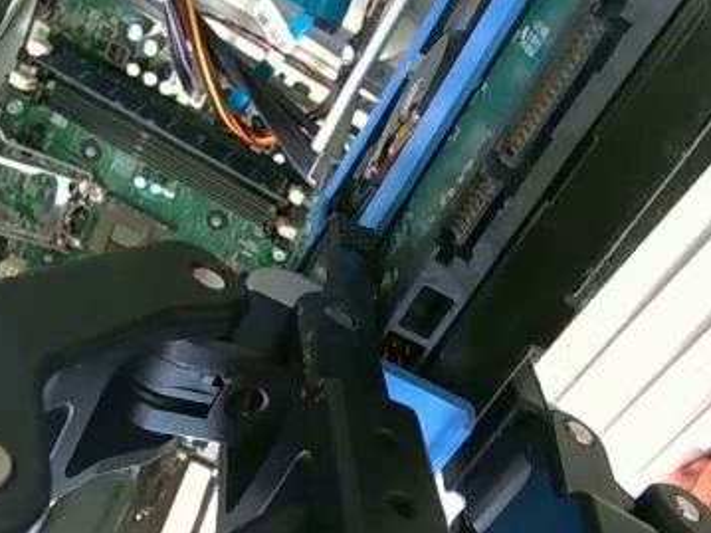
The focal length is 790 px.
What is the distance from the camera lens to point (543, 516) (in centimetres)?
10.9

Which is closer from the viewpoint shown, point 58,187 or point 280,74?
point 280,74

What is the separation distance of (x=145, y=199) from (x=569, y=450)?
35.4 centimetres

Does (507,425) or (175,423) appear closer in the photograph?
(175,423)

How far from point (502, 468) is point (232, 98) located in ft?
0.902

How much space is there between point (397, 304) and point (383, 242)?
2.5cm

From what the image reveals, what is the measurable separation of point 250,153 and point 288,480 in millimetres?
317

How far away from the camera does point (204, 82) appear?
349mm

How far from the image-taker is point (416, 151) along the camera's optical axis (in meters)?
0.150

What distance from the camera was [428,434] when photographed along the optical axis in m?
0.129

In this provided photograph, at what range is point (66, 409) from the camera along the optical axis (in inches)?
3.71

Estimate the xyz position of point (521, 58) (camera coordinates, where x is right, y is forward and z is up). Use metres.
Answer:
(0.026, 0.125, 0.032)

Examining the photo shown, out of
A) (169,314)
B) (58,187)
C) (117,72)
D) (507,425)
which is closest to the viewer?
(169,314)

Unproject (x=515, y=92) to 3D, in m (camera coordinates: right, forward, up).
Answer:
(0.024, 0.121, 0.026)

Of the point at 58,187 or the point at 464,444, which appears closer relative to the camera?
the point at 464,444

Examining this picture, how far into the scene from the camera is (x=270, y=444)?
10.7 cm

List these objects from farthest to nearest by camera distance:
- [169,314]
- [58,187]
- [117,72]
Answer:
[58,187]
[117,72]
[169,314]

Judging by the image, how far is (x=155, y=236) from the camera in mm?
443

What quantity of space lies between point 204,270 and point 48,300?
0.087ft

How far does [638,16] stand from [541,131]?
0.065 feet

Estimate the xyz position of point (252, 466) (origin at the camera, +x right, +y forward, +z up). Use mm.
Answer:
(-14, 107, -28)

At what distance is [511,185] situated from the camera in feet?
0.397

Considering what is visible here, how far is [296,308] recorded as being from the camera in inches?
4.76
